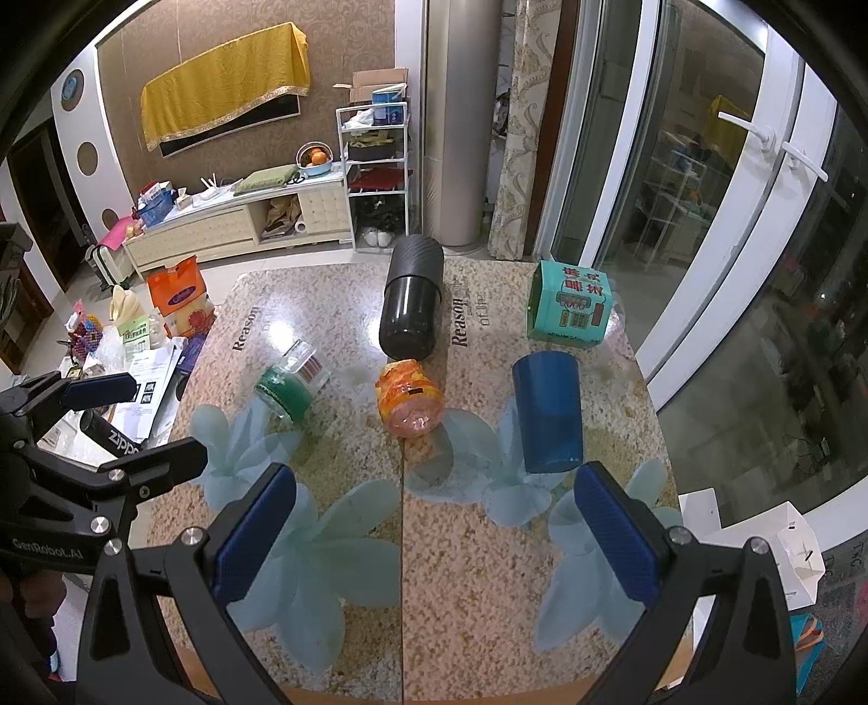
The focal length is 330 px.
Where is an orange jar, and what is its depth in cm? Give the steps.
Position in the image: (410, 399)
Endpoints: (385, 366), (428, 431)
Size in the image = √((428 - 385)² + (431 - 366)²) = 78 px
True size ≈ 8.1 cm
Depth = focal length × true size / size in the image = 330 × 8.1 / 78 = 34.3 cm
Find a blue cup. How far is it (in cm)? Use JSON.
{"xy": [548, 412], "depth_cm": 31.4}
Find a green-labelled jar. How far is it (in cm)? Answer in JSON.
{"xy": [288, 388], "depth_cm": 32.6}
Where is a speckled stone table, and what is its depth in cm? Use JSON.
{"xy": [467, 597], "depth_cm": 26.3}
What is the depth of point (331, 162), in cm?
151.7
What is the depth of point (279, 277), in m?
0.521
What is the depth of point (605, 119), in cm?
106.6
